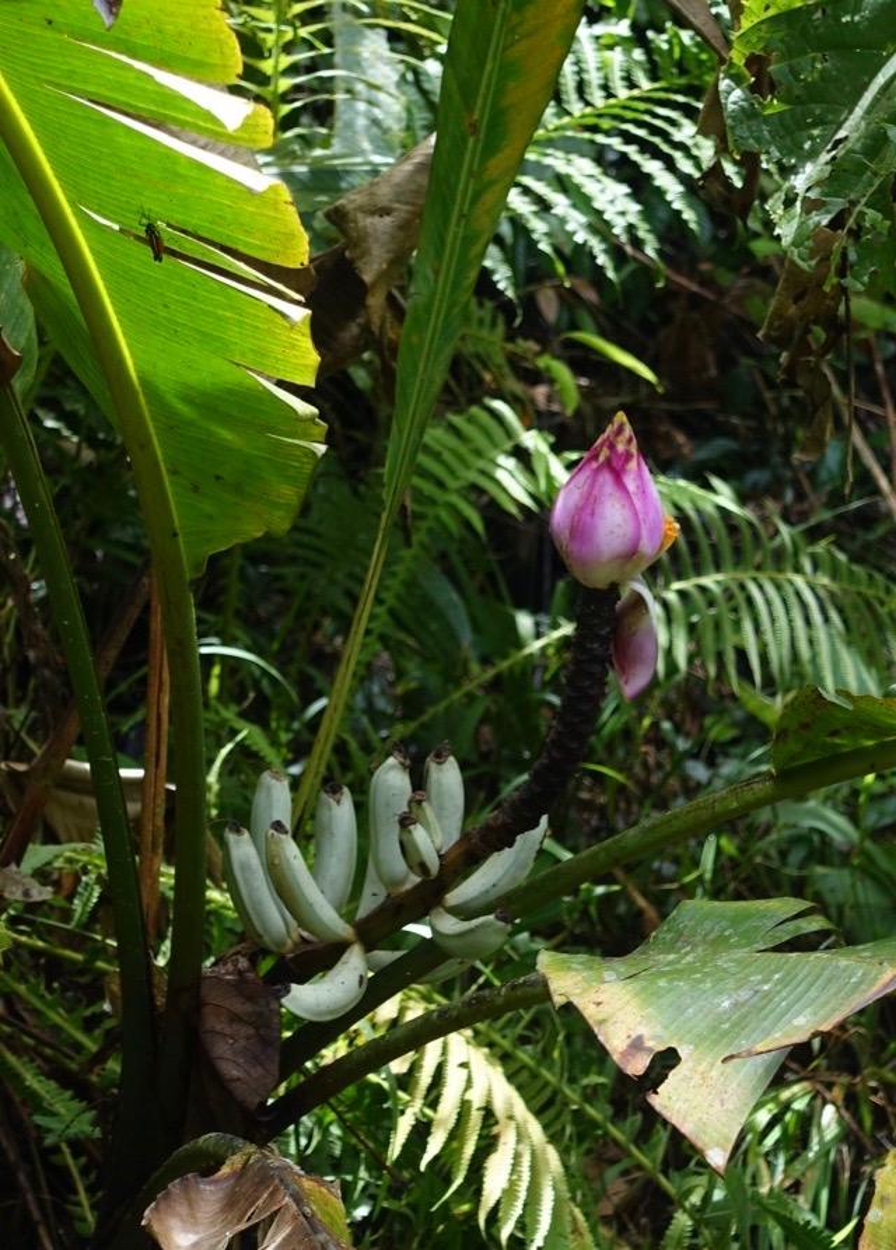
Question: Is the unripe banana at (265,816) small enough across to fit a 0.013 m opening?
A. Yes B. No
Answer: B

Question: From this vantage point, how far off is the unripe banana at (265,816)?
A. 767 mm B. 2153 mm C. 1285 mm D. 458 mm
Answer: C

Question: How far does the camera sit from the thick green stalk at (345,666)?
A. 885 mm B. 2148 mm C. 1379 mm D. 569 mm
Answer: C

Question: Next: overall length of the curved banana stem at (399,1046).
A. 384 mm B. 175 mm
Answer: B

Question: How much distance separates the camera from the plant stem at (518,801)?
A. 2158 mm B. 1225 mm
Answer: B

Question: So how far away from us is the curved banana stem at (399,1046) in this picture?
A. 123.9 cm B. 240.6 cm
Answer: A

